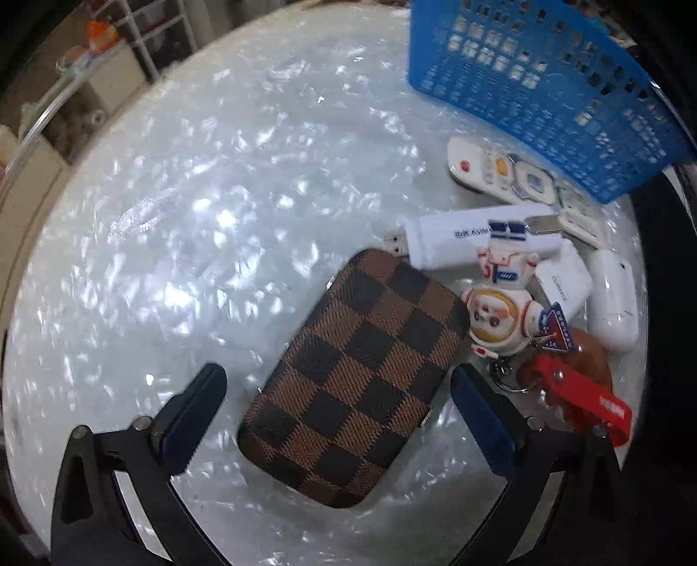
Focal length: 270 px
Query: Which is nearer to us in this shot, point column 384, row 483 or point column 231, row 249?
Result: When point column 384, row 483 and point column 231, row 249 are compared by distance to the camera, the closer is point column 384, row 483.
Query: Which is nearer to us in this shot, point column 380, row 504 or point column 400, row 157?
Result: When point column 380, row 504 and point column 400, row 157 are compared by distance to the camera, the closer is point column 380, row 504.
Query: depth of point column 340, row 385
Result: The range from the camera to point column 340, row 385 is 4.2 inches.
Query: How far into the scene is point column 301, row 452, counting from the camera?
Result: The range from the camera to point column 301, row 452 is 3.8 inches.
Query: Find the distance between point column 400, row 459 and the camera.
Result: Point column 400, row 459 lies at roughly 4.6 inches from the camera.
Query: Could you work out the distance between point column 384, row 483 and point column 400, row 157?
Result: The distance separating point column 384, row 483 and point column 400, row 157 is roughly 8.1 inches.
